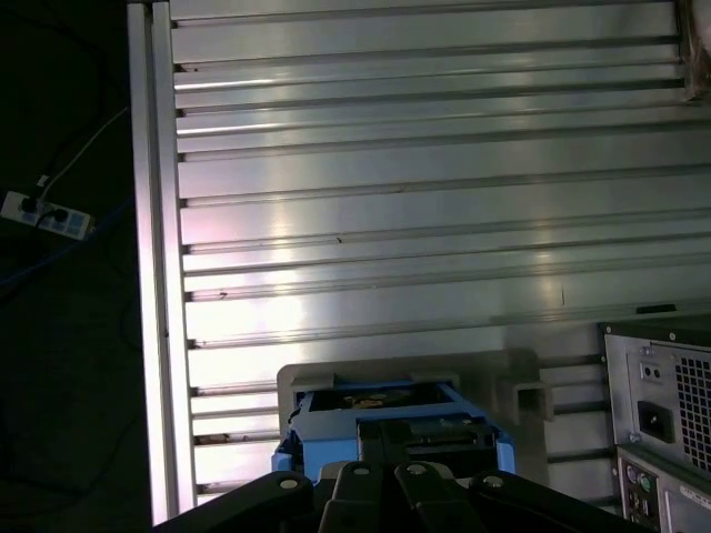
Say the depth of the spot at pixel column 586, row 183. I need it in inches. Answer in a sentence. The camera sees the spot at pixel column 586, row 183 at a depth of 15.1 inches.
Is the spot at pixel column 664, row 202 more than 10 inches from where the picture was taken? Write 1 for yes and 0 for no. 1
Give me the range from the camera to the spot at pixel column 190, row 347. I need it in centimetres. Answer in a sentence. From the viewpoint of this photo, the spot at pixel column 190, row 347 is 37.1 centimetres away.
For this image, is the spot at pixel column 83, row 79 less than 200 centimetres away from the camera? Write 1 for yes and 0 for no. 1
